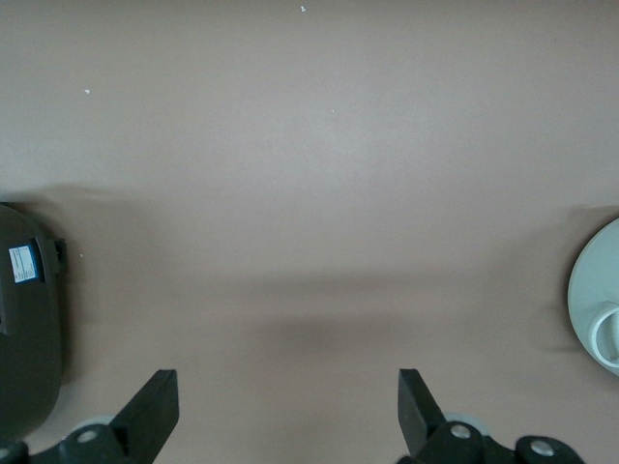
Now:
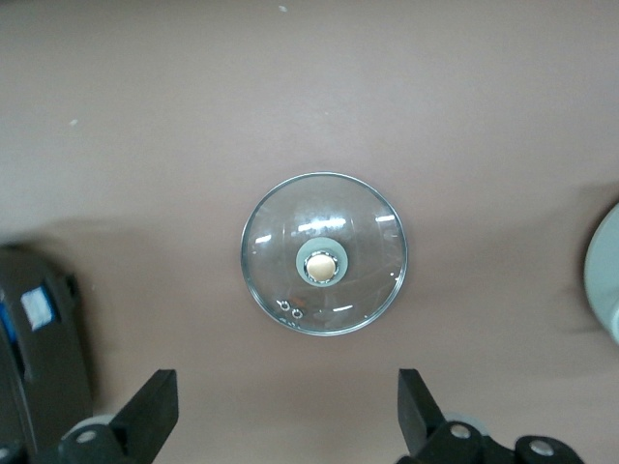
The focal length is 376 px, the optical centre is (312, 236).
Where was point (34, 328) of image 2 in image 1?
[16, 282]
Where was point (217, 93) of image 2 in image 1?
[230, 79]
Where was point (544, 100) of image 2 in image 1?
[540, 121]
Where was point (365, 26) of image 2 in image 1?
[378, 33]
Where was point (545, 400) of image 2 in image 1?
[520, 419]
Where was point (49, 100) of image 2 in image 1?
[67, 67]
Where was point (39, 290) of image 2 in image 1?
[27, 248]
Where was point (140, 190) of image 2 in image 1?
[143, 164]
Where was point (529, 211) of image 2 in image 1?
[519, 226]
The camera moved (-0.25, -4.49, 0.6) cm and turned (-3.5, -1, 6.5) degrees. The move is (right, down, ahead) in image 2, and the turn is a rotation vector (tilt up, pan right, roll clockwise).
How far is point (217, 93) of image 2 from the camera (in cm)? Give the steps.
Match in image 1: (230, 79)
Lens distortion: small
Without the rotation = (230, 79) rotated by (3.5, 1, -6.5) degrees = (216, 62)
Shift in y = 62 - 93 = -31 px
Pixels from centre = 62 - 236 = -174 px
Depth = (focal length * move down - pixels from centre * move ahead) / shift = (376 * (-4.49) - (-174) * 0.6) / (-31) = (-1688.24 - (-104.4)) / (-31) = -1583.84 / (-31) = 51.1 cm
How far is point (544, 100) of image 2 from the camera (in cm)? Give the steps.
Match in image 1: (540, 121)
Lens distortion: small
Without the rotation = (540, 121) rotated by (3.5, 1, -6.5) degrees = (538, 67)
Shift in y = 67 - 100 = -33 px
Pixels from centre = 67 - 236 = -169 px
Depth = (focal length * move down - pixels from centre * move ahead) / shift = (376 * (-4.49) - (-169) * 0.6) / (-33) = (-1688.24 - (-101.4)) / (-33) = -1586.84 / (-33) = 48.1 cm
